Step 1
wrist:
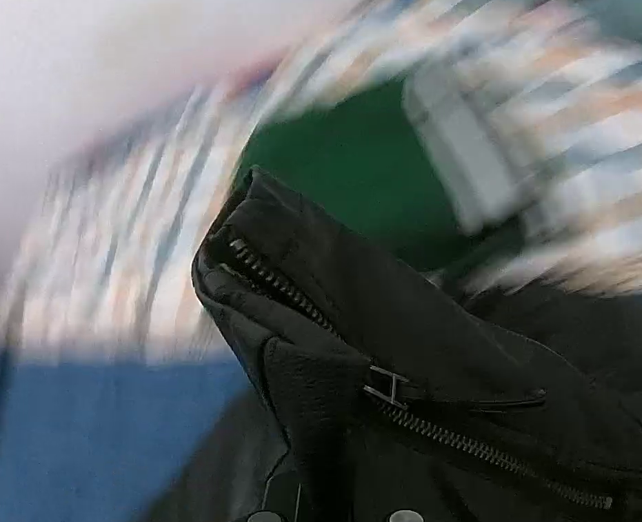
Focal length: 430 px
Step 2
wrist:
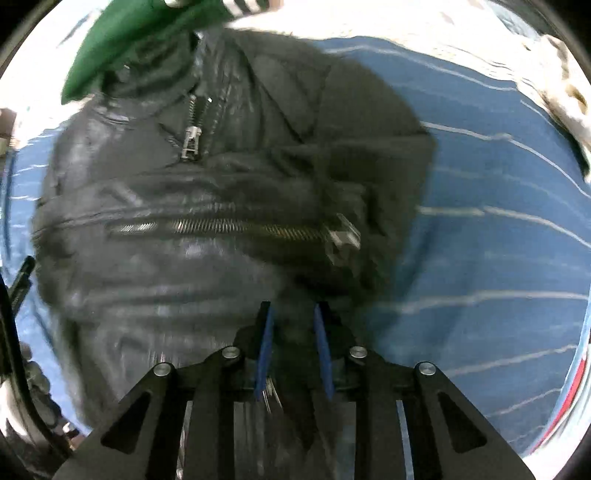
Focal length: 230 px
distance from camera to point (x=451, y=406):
5 centimetres
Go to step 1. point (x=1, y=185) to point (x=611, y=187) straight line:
134 centimetres
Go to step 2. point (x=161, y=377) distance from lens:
6 centimetres
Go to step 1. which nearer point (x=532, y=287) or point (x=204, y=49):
Point (x=532, y=287)
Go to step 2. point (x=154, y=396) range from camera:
5 centimetres
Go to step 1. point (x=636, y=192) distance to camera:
22 centimetres
